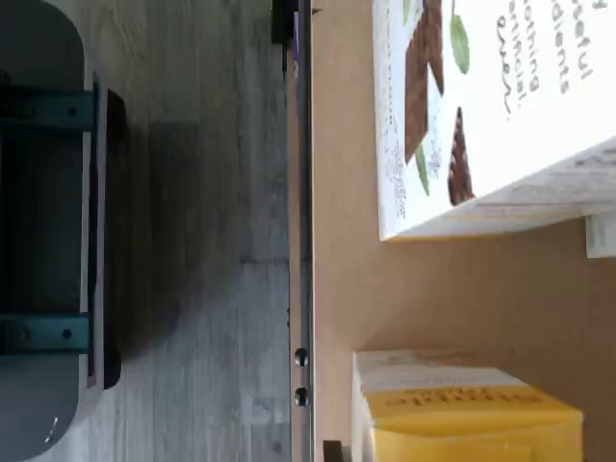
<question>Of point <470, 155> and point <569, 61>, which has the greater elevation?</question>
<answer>point <569, 61></answer>
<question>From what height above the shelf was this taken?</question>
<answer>25.5 centimetres</answer>
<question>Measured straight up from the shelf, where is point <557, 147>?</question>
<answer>16.8 centimetres</answer>
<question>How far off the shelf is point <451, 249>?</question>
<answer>0.0 centimetres</answer>
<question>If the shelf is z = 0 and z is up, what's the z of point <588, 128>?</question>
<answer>17.8 centimetres</answer>
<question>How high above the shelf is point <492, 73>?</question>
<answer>14.8 centimetres</answer>
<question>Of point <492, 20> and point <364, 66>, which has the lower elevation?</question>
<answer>point <364, 66></answer>
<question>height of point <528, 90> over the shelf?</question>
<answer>16.1 centimetres</answer>
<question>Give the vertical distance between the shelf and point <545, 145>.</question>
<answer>16.5 centimetres</answer>
